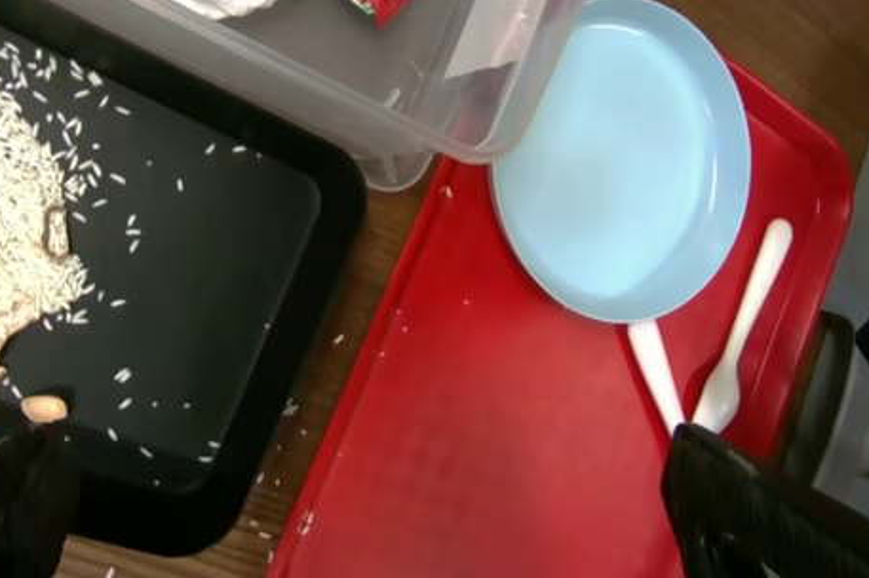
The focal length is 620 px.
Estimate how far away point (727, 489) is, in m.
0.078
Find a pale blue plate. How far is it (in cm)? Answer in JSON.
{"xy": [620, 185], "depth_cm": 36.9}
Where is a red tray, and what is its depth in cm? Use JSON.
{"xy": [485, 476], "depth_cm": 34.7}
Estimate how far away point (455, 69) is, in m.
0.293
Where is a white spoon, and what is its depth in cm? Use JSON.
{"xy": [721, 390], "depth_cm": 39.6}
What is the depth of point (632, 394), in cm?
38.0
